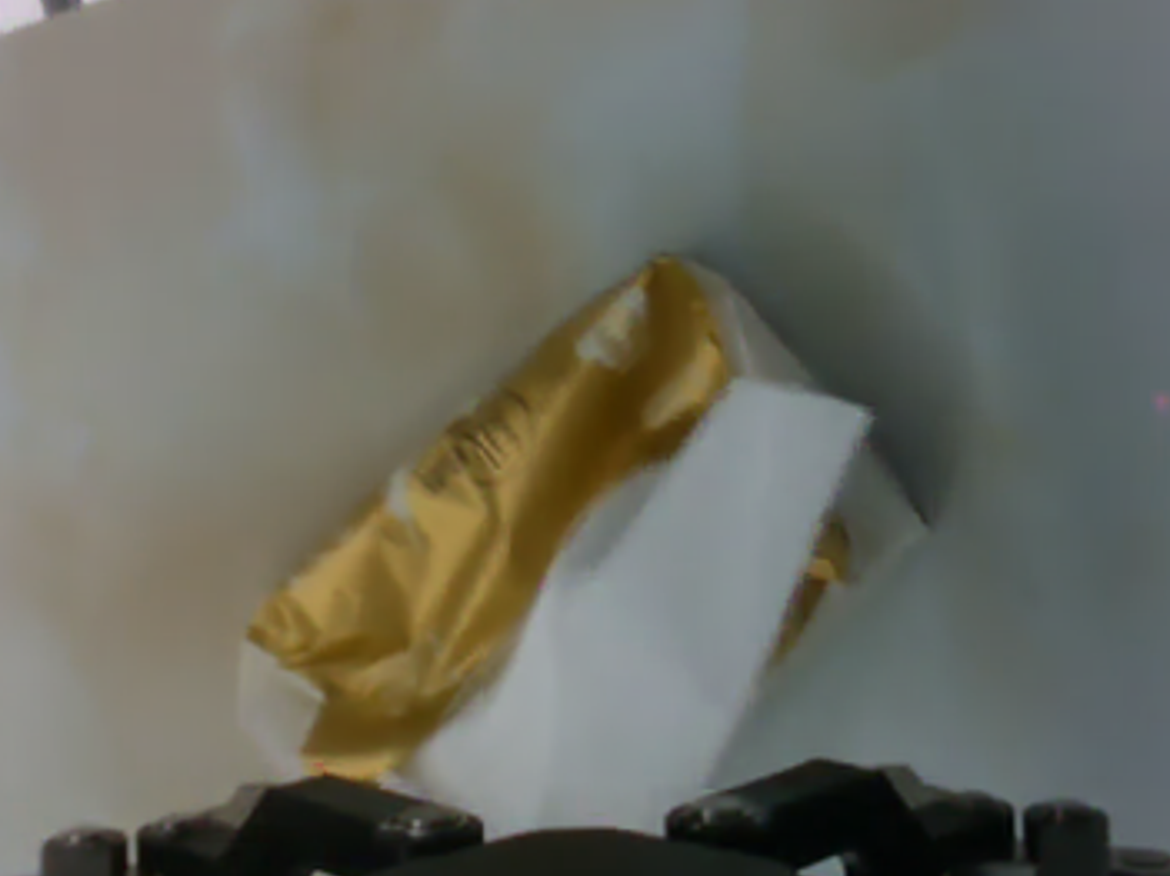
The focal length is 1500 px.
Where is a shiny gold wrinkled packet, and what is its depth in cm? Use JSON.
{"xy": [395, 621], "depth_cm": 34.9}
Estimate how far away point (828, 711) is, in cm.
36.3
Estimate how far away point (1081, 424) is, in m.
0.35
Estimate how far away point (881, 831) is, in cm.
14.7
